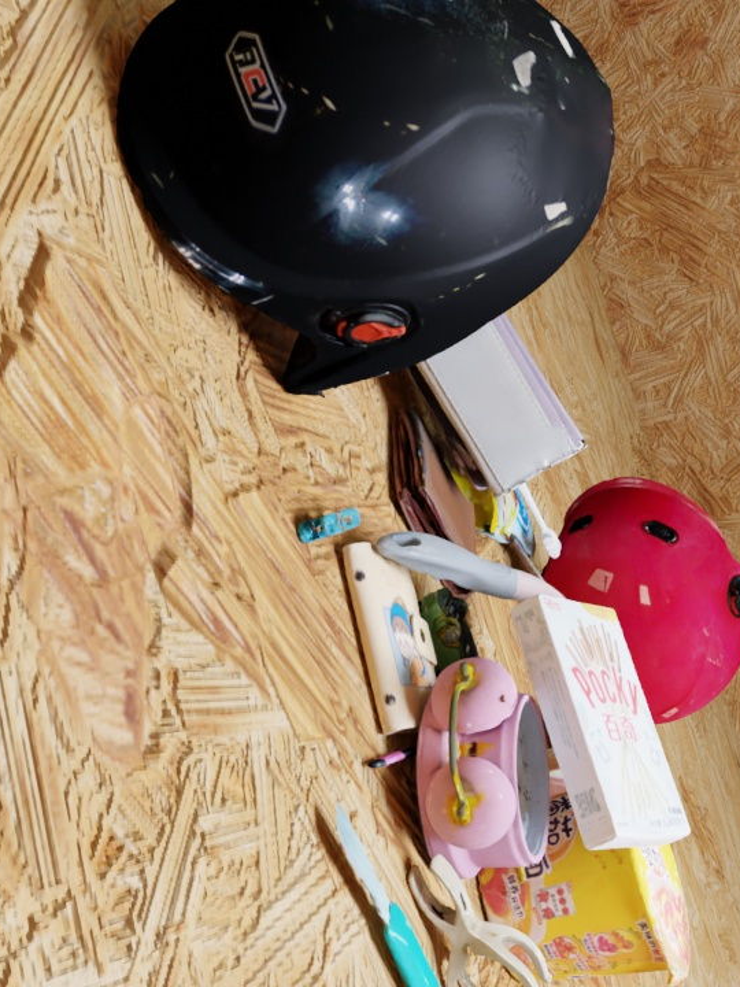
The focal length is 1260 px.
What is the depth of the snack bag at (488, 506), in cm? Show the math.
Opposite edges: (448, 461), (531, 556)
True span ≈ 11.4 cm
Span in the image = sqrt((531 - 448)^2 + (556 - 461)^2) = 126 px
Distance = focal length * true span / span in the image = 1260 * 11.4 / 126 = 114.0 cm
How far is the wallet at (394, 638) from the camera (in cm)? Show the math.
Opposite edges: (368, 542), (410, 730)
True span ≈ 11.9 cm
Span in the image = sqrt((410 - 368)^2 + (730 - 542)^2) = 193 px
Distance = focal length * true span / span in the image = 1260 * 11.9 / 193 = 77.7 cm
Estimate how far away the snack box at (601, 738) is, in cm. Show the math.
Opposite edges: (556, 596), (640, 847)
True span ≈ 16.5 cm
Span in the image = sqrt((640 - 556)^2 + (847 - 596)^2) = 265 px
Distance = focal length * true span / span in the image = 1260 * 16.5 / 265 = 78.5 cm
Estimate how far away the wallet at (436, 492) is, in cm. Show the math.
Opposite edges: (394, 416), (476, 554)
True span ≈ 12.2 cm
Span in the image = sqrt((476 - 394)^2 + (554 - 416)^2) = 161 px
Distance = focal length * true span / span in the image = 1260 * 12.2 / 161 = 95.5 cm
